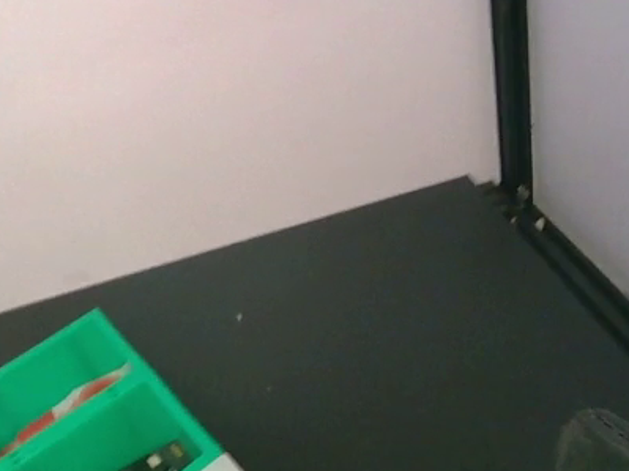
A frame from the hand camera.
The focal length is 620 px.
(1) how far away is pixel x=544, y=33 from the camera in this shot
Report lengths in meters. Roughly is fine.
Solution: approx. 0.64 meters
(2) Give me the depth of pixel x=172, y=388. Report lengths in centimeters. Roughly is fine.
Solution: approx. 60 centimeters
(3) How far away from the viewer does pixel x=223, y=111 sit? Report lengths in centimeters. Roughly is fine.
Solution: approx. 68 centimeters
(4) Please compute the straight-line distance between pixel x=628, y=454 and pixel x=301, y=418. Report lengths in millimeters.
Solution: approx. 478 millimeters
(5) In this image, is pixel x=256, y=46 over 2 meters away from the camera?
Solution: no
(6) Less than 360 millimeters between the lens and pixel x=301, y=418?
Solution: no
